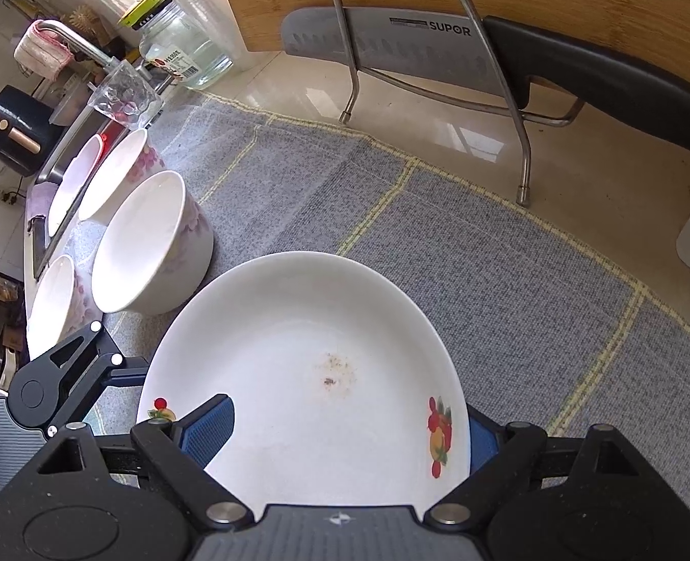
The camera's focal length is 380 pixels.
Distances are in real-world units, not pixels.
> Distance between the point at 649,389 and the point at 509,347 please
7.2 cm
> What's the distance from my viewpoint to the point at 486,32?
13.0 cm
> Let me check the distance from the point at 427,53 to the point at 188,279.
20.2 cm
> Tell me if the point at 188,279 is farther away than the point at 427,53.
Yes
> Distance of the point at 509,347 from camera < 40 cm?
Yes
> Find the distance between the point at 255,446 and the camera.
16.2 cm
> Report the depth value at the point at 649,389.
12.2 cm
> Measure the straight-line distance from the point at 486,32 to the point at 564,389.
15.8 cm
